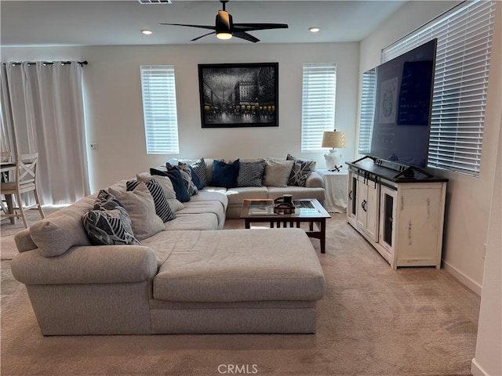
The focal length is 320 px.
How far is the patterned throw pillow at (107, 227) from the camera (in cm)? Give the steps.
Edges: (82, 216), (140, 244)
Real span ≈ 40.6 cm
Span in the image = √((140 - 82)² + (244 - 216)²) = 64 px
Depth = focal length · real span / span in the image = 320 · 40.6 / 64 = 203.0 cm
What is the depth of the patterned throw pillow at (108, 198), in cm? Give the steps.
Edges: (93, 207), (123, 207)
Real span ≈ 21.9 cm
Span in the image = 123 - 93 = 30 px
Depth = focal length · real span / span in the image = 320 · 21.9 / 30 = 233.6 cm
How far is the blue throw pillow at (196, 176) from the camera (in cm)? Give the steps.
Edges: (188, 166), (201, 189)
Real span ≈ 38.0 cm
Span in the image = √((201 - 188)² + (189 - 166)²) = 26 px
Depth = focal length · real span / span in the image = 320 · 38.0 / 26 = 467.7 cm
